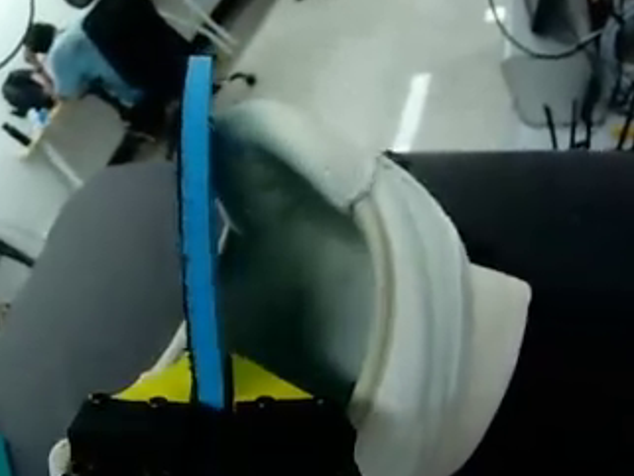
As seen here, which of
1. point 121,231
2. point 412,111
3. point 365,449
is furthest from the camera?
point 412,111

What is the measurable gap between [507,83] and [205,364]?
3.074 feet

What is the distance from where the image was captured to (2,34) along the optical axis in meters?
1.946

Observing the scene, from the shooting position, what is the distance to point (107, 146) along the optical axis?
104.31 inches

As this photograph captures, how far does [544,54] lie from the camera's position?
69.0 centimetres

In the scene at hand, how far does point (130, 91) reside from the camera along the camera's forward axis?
1858mm

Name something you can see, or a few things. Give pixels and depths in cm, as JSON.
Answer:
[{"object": "thin blue insole", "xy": [197, 231], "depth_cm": 8.7}]

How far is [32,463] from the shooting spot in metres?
0.284

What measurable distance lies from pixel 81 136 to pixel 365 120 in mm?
2081

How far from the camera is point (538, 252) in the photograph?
15.6 centimetres

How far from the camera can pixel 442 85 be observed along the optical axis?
1343 millimetres

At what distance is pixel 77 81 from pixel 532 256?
7.125ft

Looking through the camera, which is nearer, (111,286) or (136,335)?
(136,335)

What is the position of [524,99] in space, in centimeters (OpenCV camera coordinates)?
(49.3, -29.3, 83.2)

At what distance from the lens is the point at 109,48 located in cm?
156.6

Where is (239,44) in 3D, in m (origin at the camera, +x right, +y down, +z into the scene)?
(-0.497, -1.350, 2.642)

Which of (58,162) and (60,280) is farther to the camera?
(58,162)

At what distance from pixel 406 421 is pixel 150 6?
7.105 feet
